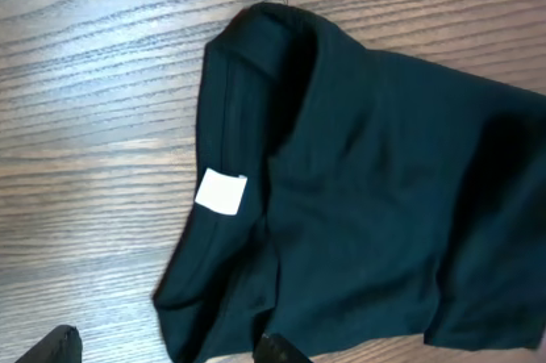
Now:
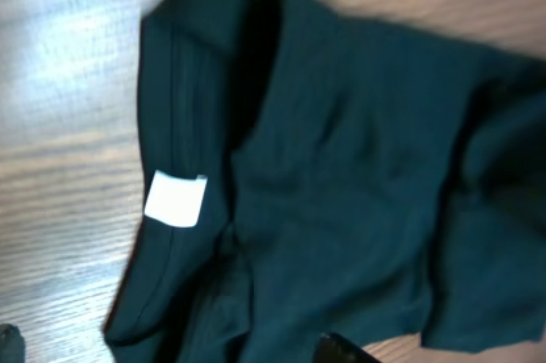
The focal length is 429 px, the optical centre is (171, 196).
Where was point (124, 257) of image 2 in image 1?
[172, 240]
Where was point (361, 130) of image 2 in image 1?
[378, 148]
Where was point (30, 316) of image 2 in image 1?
[92, 284]
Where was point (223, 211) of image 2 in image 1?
[258, 205]
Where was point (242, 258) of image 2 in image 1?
[270, 249]
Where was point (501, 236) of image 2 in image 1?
[504, 249]
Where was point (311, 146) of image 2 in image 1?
[334, 159]
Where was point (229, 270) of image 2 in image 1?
[259, 258]
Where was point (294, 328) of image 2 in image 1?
[311, 315]
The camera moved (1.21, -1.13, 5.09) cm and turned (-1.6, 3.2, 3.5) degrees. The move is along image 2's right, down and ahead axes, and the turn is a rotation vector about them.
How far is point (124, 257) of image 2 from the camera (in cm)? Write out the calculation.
Same point in image 1: (172, 240)
Lens distortion: small
Without the rotation = (172, 240) rotated by (1.6, -3.2, -3.5) degrees = (150, 229)
Disparity in y = 229 - 257 = -28 px
Pixels from centre = 229 - 196 = 33 px
Depth = (focal length * move down - pixels from centre * move ahead) / disparity = (429 * (-1.13) - 33 * 5.09) / (-28) = (-484.77 - 167.97) / (-28) = -652.74 / (-28) = 23.3 cm
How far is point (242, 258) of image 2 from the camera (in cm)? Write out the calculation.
Same point in image 1: (270, 249)
Lens distortion: small
Without the rotation = (270, 249) rotated by (1.6, -3.2, -3.5) degrees = (247, 231)
Disparity in y = 231 - 258 = -27 px
Pixels from centre = 231 - 196 = 35 px
Depth = (focal length * move down - pixels from centre * move ahead) / disparity = (429 * (-1.13) - 35 * 5.09) / (-27) = (-484.77 - 178.15) / (-27) = -662.92 / (-27) = 24.6 cm
